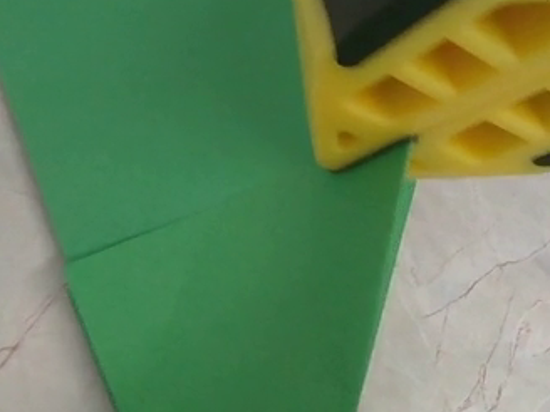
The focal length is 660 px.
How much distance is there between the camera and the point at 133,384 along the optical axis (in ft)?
0.43

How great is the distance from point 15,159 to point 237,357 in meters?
0.07

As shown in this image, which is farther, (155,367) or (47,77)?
(47,77)

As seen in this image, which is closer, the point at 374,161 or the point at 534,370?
the point at 374,161

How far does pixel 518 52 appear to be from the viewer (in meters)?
0.09

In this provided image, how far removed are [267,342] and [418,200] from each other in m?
0.06

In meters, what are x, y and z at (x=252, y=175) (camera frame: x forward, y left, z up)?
(0.152, 0.005, 0.007)

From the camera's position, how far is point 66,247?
143 millimetres

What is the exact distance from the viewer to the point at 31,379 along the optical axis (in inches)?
5.11

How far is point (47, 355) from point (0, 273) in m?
0.02

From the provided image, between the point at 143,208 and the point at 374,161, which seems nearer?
the point at 374,161

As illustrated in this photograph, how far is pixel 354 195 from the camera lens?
12.6 cm

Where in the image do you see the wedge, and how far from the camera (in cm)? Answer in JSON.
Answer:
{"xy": [218, 344], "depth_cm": 13.5}

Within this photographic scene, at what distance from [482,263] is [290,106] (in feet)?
0.21

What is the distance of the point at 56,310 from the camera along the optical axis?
5.40 inches

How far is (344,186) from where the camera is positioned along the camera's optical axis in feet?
0.42

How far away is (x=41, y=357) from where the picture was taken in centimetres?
13.2

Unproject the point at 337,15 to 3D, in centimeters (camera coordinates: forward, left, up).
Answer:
(9.1, -0.8, 2.6)
